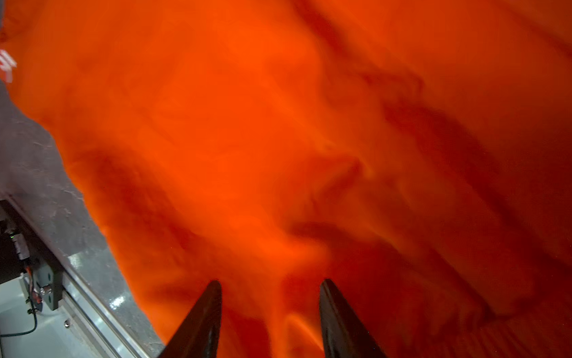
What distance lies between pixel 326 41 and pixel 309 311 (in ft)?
0.398

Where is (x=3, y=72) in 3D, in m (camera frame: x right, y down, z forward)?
(-0.312, -0.109, 0.220)

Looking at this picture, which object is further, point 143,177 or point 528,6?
point 143,177

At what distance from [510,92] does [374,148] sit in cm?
4.5

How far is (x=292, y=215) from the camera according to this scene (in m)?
0.120

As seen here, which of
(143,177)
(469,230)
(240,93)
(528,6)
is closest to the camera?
(528,6)

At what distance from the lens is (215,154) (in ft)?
0.437

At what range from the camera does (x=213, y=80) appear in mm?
124

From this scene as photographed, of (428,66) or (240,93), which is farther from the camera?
(240,93)

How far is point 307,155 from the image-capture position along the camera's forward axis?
0.112m

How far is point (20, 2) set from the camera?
0.653 feet

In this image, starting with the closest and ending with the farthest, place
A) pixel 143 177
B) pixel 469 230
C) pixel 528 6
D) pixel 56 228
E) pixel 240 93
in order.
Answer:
1. pixel 528 6
2. pixel 469 230
3. pixel 240 93
4. pixel 143 177
5. pixel 56 228

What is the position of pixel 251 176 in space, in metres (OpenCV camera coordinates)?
(-0.020, -0.001, 0.125)

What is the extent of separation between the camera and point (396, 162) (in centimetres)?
9.9

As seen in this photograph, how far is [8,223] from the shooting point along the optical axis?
0.321m

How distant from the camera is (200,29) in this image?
120 millimetres

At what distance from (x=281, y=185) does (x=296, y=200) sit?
0.035 ft

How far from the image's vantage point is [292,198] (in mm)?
119

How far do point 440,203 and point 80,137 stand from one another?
267 millimetres

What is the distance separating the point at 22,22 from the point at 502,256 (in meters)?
0.404

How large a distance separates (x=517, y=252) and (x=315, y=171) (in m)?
0.078

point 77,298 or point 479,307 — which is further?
point 77,298

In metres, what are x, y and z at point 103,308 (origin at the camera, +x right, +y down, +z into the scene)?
(-0.204, 0.135, 0.247)
